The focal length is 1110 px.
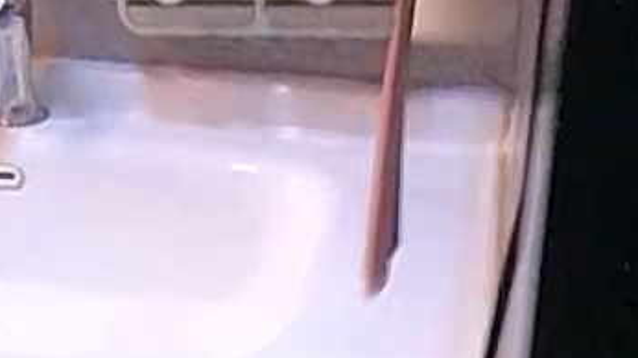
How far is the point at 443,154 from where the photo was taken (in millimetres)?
993

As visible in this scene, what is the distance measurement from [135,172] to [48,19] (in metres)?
0.17

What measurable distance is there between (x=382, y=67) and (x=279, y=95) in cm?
10.4

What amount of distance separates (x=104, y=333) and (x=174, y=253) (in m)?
0.11

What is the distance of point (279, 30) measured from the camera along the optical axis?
992 mm

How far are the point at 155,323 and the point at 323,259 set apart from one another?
0.18m

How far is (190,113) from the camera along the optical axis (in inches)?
41.25

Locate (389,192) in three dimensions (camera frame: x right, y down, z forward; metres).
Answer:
(0.066, 0.013, 1.049)

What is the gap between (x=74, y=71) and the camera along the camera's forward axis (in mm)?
1067

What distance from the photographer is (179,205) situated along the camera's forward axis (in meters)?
1.05

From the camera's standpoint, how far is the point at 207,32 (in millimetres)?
1023

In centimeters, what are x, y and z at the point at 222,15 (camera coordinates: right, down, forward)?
(-8.9, -15.0, 101.0)

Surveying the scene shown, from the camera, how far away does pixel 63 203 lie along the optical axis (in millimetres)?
1068

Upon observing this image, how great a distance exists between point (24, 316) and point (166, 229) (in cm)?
17.8

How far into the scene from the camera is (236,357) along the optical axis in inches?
42.25

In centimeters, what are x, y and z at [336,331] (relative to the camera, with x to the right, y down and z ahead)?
(1.6, 14.3, 105.3)

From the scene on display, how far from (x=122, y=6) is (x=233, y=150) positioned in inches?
6.63

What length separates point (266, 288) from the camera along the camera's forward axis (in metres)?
1.04
